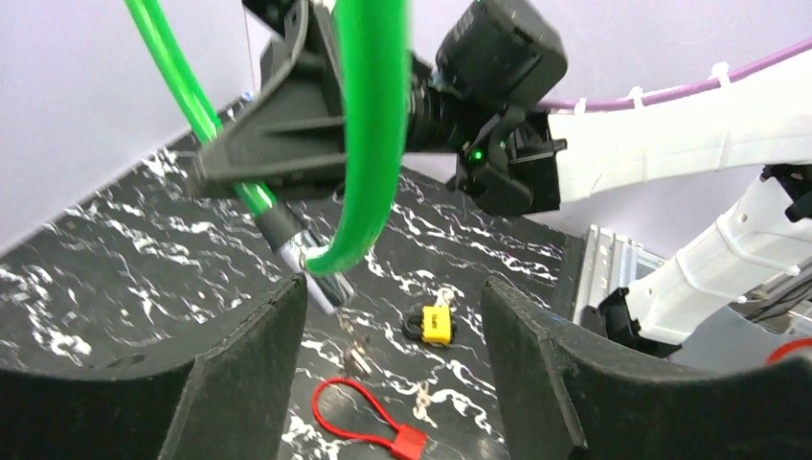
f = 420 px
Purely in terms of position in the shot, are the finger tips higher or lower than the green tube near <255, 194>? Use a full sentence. The finger tips are lower in the shot.
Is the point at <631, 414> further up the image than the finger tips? No.
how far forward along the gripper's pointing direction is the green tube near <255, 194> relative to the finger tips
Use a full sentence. Moving straight along its axis, the tool tip reaches the level of the green tube near <255, 194> after 0.06 m.
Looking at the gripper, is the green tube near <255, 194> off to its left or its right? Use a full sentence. To reach the green tube near <255, 194>, the hand has to go left.
